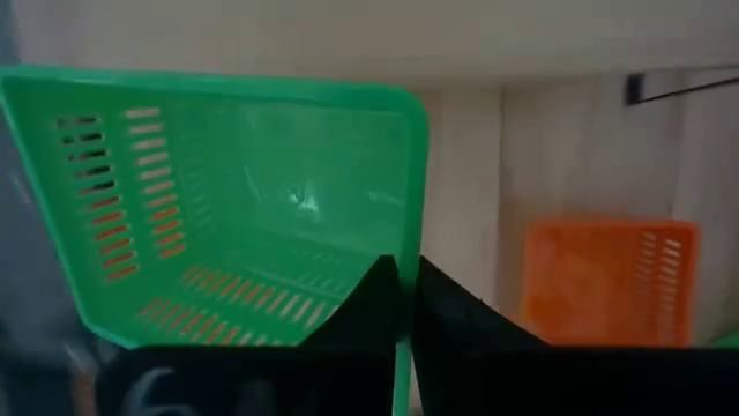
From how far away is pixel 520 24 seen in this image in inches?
7.37

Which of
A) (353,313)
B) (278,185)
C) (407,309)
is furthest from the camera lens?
(278,185)

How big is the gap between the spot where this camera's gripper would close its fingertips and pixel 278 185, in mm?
110

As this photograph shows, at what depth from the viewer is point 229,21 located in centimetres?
20.7

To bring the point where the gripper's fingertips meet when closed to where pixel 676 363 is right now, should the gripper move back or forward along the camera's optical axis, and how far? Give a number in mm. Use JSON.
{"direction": "back", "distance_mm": 74}

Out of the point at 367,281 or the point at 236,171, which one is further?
the point at 236,171

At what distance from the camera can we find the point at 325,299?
17.9cm

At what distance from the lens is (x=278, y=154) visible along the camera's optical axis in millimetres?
191

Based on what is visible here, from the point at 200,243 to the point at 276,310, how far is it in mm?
62

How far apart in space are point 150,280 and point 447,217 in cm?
24.2

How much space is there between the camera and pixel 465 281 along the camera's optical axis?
0.346 metres

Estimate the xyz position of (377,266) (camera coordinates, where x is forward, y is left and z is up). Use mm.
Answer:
(97, -1, -14)

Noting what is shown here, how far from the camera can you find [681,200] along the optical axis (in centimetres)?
30.6

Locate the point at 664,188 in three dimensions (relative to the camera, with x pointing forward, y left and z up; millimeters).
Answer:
(307, -242, 19)

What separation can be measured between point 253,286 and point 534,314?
26.1cm

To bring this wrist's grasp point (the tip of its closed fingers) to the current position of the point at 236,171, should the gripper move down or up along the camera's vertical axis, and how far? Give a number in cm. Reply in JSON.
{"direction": "up", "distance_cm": 4.0}

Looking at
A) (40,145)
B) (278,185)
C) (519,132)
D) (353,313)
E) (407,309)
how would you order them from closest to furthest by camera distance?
(353,313) → (407,309) → (40,145) → (278,185) → (519,132)

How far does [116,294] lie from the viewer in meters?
0.169

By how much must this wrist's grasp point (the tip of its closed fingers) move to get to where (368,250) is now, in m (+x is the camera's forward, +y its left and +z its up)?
(0.080, 0.012, 0.000)

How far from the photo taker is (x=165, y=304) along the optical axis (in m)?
0.175

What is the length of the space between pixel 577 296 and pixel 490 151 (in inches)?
5.87

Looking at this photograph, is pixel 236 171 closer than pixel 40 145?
No

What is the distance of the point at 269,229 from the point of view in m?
0.204

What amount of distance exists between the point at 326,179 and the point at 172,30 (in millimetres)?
131

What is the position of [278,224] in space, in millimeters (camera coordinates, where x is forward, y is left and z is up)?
(202, 50, -7)

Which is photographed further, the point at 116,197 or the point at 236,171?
the point at 236,171

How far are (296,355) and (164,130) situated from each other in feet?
0.587
